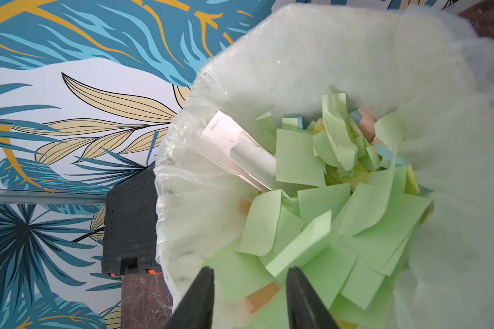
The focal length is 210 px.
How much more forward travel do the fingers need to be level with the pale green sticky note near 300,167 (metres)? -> about 0.125 m
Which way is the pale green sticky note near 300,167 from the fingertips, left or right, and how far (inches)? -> right by 2.0 in
